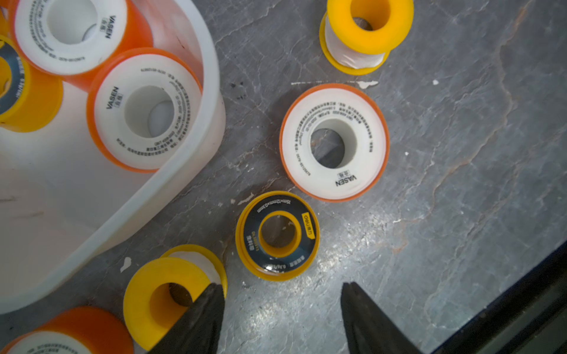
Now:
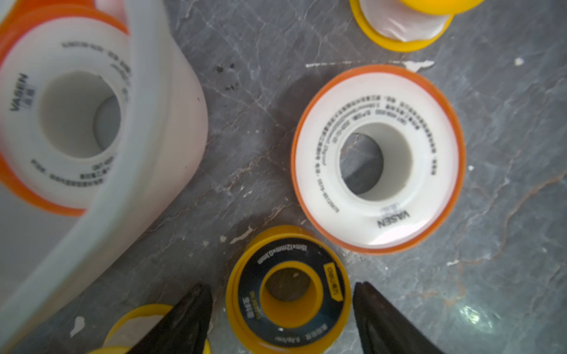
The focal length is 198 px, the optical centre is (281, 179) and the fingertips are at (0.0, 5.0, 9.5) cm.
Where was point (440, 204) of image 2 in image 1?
[375, 170]
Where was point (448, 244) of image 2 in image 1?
[393, 207]
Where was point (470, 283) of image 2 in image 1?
[410, 236]
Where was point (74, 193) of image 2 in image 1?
[142, 159]
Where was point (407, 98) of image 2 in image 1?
[352, 103]
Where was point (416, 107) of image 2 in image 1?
[358, 109]
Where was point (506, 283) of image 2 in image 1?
[436, 237]
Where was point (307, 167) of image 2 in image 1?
[289, 146]
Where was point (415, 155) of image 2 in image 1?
[359, 139]
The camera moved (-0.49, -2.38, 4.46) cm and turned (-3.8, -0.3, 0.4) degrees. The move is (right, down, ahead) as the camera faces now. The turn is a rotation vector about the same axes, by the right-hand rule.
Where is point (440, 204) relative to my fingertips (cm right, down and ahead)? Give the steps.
Same point in image 1: (375, 170)
Lens distortion: small
Without the rotation = (375, 170) rotated by (3.8, 0.3, -0.4) degrees = (377, 156)
Disparity in x = 377 - 440 = -63 px
Pixels from centre = 377 - 281 = 96 px
Depth = (focal length * move right - pixels from centre * move ahead) / disparity = (198 * (-0.49) - 96 * 4.46) / (-63) = (-97.02 - 428.16) / (-63) = -525.18 / (-63) = 8.3 cm
Right of the camera = (x - centre x) * depth / focal length = (440 - 281) * 8.3 / 198 = 6.7 cm
Down from the camera = (y - centre y) * depth / focal length = (204 - 179) * 8.3 / 198 = 1.0 cm
Offset = (right, down, depth) - fingertips = (6.7, 1.0, 8.3) - (0.0, 5.0, 9.5) = (6.7, -4.0, -1.2) cm
Would closing now pinch that exact spot? no
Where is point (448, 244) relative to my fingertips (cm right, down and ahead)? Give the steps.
Same point in image 1: (393, 207)
Lens distortion: small
Without the rotation = (393, 207) rotated by (3.8, 0.3, -0.4) degrees = (394, 193)
Disparity in x = 394 - 448 = -54 px
Pixels from centre = 394 - 281 = 113 px
Depth = (focal length * move right - pixels from centre * move ahead) / disparity = (198 * (-0.49) - 113 * 4.46) / (-54) = (-97.02 - 503.98) / (-54) = -601 / (-54) = 11.1 cm
Right of the camera ~ 9.4 cm
Down from the camera ~ 3.4 cm
Offset = (right, down, depth) - fingertips = (9.4, 3.4, 11.1) - (0.0, 5.0, 9.5) = (9.4, -1.6, 1.6) cm
Would closing now pinch that exact spot? no
